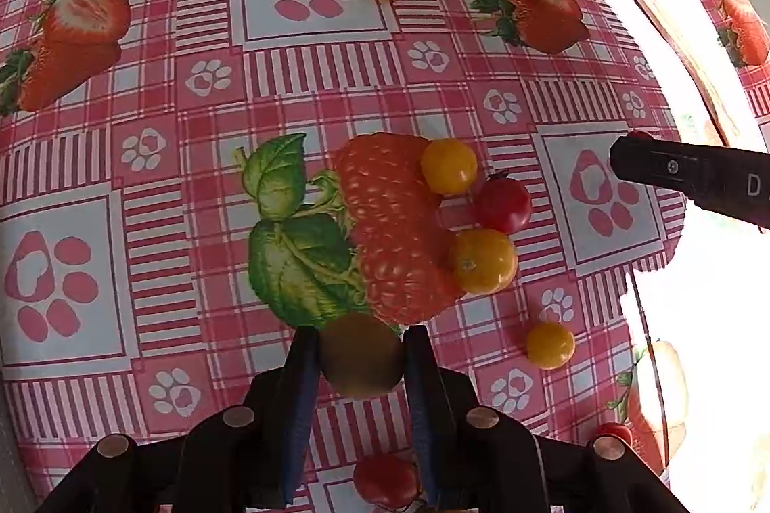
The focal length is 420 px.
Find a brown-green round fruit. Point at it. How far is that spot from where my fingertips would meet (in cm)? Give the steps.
Where the fingertips would meet: at (361, 339), depth ≈ 13.1 cm
Brown-green round fruit: at (362, 356), depth ≈ 11.2 cm
Forward = object depth - fingertip depth = 11.2 - 13.1 = -1.9 cm
Right of the fingertips ≈ 0.0 cm
Down from the fingertips ≈ 0.0 cm
Distance = sqrt(forward^2 + right^2 + down^2) = sqrt((-1.9)^2 + 0.0^2 + 0.0^2) = 1.9 cm
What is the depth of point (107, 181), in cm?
14.2
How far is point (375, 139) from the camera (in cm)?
16.4
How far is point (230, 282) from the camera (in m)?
0.143
